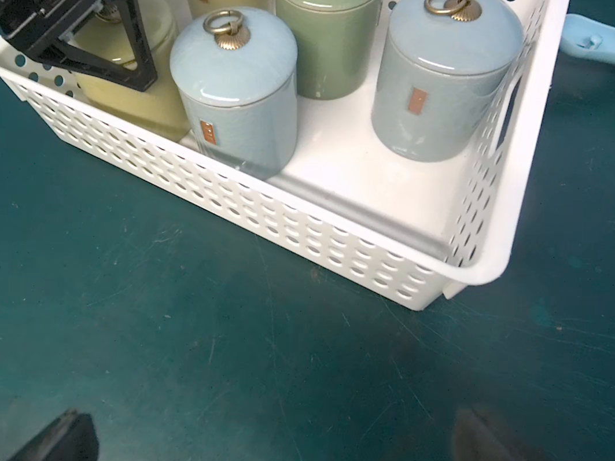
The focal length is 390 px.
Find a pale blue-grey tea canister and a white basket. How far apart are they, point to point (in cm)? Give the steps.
Pale blue-grey tea canister: pixel (454, 32), depth ≈ 23.9 cm
White basket: pixel (408, 225), depth ≈ 28.5 cm
Difference across the image ≈ 11.2 cm
Depth difference = 28.5 - 23.9 = 4.6 cm
Straight-line distance = √(difference across the image² + depth difference²) = √(11.2² + 4.6²) = 12.1 cm
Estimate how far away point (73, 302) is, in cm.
27.0
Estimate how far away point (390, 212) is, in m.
0.290
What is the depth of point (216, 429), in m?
0.230
